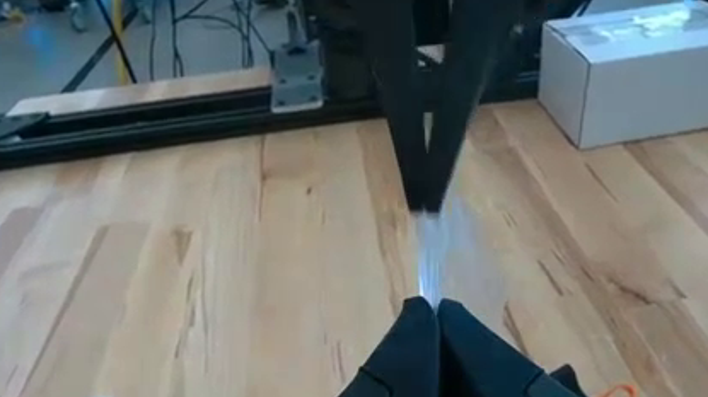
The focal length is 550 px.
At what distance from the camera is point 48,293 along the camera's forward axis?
39.4 centimetres

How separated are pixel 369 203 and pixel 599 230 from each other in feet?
0.56

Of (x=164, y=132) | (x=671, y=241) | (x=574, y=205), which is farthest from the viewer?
(x=164, y=132)

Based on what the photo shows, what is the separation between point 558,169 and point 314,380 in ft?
0.88

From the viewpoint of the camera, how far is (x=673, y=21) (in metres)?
0.47

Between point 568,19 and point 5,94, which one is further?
point 5,94

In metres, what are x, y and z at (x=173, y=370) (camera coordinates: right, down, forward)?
(-0.105, 0.100, 0.321)

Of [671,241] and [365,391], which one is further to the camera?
[671,241]

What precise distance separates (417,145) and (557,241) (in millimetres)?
264

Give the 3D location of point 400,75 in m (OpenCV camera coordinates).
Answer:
(0.012, -0.032, 0.146)

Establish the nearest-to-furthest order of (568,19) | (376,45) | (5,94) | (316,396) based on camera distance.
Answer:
(376,45), (316,396), (568,19), (5,94)

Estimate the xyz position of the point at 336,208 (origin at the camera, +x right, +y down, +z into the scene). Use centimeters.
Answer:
(-1.3, 0.9, 43.7)

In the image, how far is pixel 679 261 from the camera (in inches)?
13.52

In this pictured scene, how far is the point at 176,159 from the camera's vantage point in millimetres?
534

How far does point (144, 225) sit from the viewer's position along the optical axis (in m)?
0.45

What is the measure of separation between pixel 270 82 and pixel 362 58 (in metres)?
0.14

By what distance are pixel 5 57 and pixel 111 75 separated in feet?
3.00

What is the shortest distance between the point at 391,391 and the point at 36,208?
1.659 feet

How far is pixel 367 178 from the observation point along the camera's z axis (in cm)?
47.0

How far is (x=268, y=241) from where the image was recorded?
0.41 meters

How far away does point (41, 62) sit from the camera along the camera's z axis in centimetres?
318.2

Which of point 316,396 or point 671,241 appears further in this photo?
point 671,241

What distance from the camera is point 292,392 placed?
298mm
